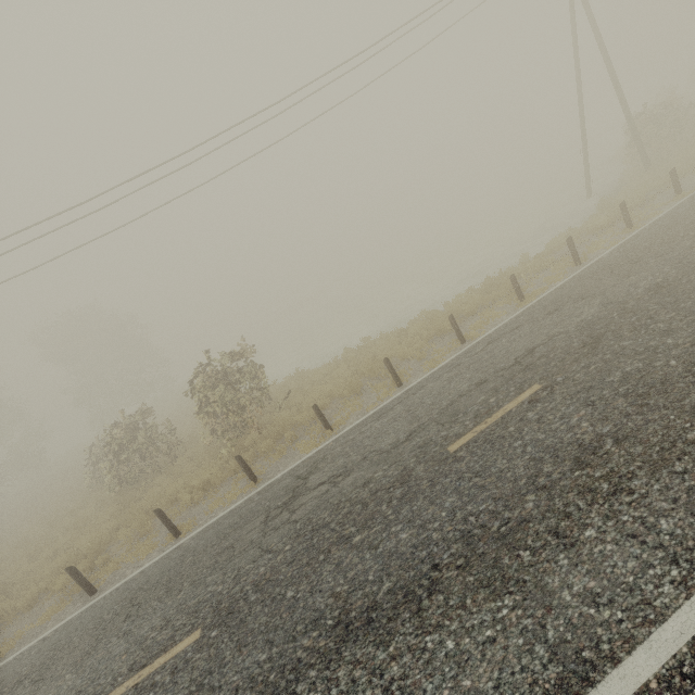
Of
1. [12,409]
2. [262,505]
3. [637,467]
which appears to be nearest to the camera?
[637,467]

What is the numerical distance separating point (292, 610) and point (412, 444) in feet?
11.7

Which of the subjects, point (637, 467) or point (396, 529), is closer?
point (637, 467)

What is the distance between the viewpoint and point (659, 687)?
2814 mm

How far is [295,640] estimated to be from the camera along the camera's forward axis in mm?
4695

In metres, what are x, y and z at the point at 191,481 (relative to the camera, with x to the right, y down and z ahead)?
(-5.43, 4.67, 12.10)

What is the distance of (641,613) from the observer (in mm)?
3219

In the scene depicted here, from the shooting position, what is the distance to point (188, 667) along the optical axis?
521cm

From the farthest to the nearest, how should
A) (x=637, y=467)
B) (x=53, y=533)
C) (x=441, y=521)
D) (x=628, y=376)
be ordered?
(x=53, y=533) → (x=628, y=376) → (x=441, y=521) → (x=637, y=467)

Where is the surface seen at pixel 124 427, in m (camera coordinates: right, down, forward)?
(-10.03, 3.59, 15.62)

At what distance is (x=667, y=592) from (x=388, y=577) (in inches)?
119

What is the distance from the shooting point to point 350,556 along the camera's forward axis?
5.48m

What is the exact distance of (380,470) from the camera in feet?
23.1

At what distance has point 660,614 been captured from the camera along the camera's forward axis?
3.15 m

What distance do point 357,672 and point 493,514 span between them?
2.52 meters

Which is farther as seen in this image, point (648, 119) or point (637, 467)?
point (648, 119)

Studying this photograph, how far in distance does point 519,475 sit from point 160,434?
15134 millimetres

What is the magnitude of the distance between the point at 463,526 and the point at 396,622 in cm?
149

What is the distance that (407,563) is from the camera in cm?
485

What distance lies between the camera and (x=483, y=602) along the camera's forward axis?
155 inches
